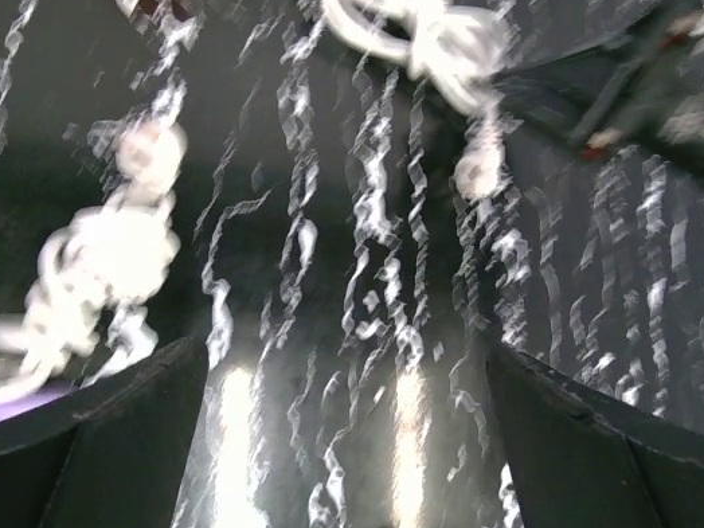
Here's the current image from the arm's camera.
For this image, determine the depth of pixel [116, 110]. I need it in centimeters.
About 32.8 centimetres
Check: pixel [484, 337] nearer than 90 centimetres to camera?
Yes
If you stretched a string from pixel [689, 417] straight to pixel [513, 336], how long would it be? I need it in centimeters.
About 24.5 centimetres
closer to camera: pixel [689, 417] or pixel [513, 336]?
Pixel [513, 336]
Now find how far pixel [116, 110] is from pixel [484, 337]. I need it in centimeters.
About 31.3 centimetres
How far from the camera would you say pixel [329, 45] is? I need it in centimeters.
About 39.7 centimetres
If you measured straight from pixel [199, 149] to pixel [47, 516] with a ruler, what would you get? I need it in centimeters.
About 30.2 centimetres
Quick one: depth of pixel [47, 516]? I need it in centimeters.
About 7.1 centimetres
